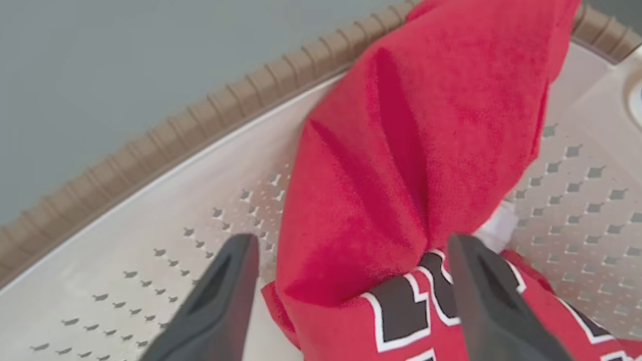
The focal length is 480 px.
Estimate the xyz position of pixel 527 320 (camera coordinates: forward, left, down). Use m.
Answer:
(0.074, -0.034, 0.023)

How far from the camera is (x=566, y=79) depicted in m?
0.18

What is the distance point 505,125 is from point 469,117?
11 millimetres

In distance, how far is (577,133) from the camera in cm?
18.9

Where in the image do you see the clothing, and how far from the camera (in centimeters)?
(422,164), 15.5 centimeters

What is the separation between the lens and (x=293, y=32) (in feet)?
1.18

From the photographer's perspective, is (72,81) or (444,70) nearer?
(444,70)

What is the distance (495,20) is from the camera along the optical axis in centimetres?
13.5

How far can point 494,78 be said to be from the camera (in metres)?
0.14

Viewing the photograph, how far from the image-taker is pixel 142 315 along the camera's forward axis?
0.702ft

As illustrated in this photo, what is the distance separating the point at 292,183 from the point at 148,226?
51 mm

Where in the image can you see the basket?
(78, 181)

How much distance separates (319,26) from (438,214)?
0.24m

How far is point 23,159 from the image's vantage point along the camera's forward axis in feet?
1.05

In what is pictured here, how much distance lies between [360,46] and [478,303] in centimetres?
10.2

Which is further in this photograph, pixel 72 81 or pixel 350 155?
pixel 72 81

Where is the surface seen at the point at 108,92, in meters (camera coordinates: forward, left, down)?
(0.337, 0.144, -0.059)

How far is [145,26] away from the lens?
0.36 m

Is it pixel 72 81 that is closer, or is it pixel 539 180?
pixel 539 180
